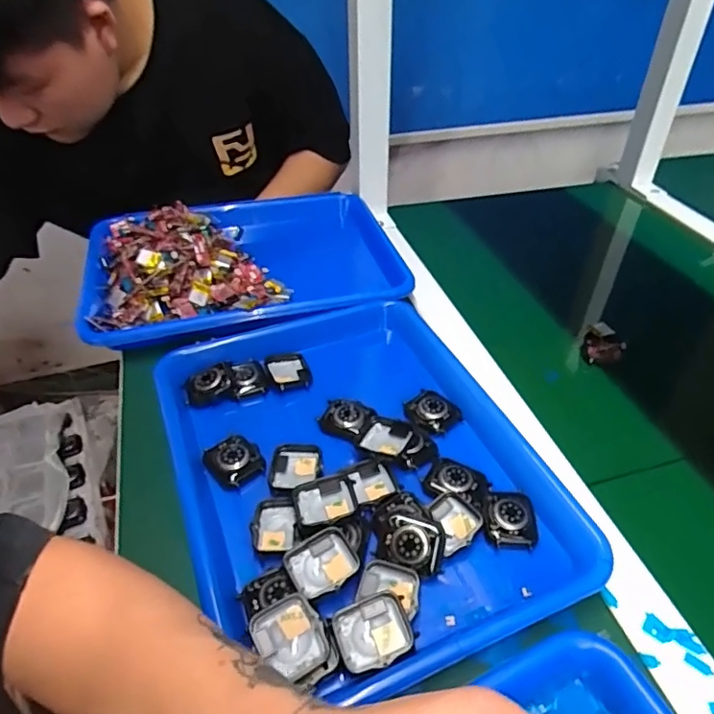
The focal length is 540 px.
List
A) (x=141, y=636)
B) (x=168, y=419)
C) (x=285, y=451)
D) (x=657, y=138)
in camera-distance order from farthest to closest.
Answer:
(x=657, y=138)
(x=168, y=419)
(x=285, y=451)
(x=141, y=636)

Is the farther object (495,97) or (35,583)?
(495,97)

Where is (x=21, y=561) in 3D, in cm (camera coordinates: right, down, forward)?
(-18.3, 11.3, 30.3)

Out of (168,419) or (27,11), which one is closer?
(168,419)

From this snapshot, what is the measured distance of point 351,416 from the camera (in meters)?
0.45

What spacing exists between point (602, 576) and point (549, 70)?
46.49 inches

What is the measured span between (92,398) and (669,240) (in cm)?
139.8

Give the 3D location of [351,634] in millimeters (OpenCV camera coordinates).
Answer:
(-3, 165, 314)

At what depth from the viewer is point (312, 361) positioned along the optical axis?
522 millimetres

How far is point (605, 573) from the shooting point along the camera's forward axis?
32.4 cm

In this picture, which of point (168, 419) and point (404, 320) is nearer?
point (168, 419)

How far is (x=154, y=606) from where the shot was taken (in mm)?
280

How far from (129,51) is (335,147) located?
32.6cm

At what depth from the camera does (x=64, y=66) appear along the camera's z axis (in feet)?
1.89

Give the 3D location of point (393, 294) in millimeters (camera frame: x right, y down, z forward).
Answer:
(39, -63, 556)

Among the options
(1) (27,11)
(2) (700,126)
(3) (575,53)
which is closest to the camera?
(1) (27,11)

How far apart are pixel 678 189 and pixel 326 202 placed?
1.818ft

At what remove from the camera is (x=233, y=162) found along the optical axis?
84.2 cm

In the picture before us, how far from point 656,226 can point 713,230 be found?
11.8 cm

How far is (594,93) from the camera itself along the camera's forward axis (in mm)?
1267

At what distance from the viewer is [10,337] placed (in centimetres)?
136.7

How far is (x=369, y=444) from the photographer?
1.380 feet

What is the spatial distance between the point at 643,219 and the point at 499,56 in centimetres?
51.6
